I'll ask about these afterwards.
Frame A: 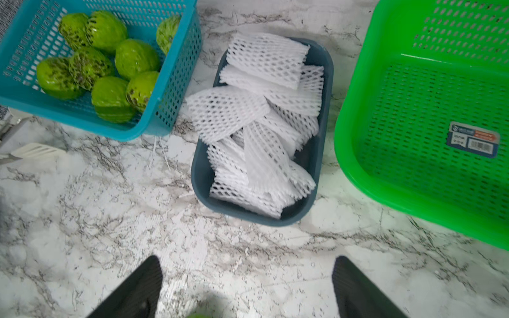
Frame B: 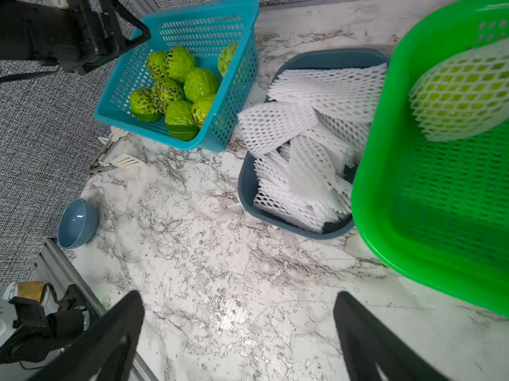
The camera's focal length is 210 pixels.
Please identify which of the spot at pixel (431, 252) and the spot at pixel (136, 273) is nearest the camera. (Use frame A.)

spot at pixel (136, 273)

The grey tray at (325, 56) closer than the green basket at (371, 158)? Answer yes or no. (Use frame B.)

No

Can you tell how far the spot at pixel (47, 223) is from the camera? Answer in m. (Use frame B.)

0.612

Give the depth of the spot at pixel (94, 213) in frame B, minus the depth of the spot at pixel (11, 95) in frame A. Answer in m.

0.162

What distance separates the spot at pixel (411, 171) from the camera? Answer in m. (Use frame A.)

0.299

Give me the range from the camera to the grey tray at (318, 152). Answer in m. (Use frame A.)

0.267

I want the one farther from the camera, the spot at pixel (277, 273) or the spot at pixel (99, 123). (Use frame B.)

spot at pixel (99, 123)

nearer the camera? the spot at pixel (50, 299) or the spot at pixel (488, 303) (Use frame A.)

spot at pixel (488, 303)

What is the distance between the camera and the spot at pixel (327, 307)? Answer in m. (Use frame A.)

0.291

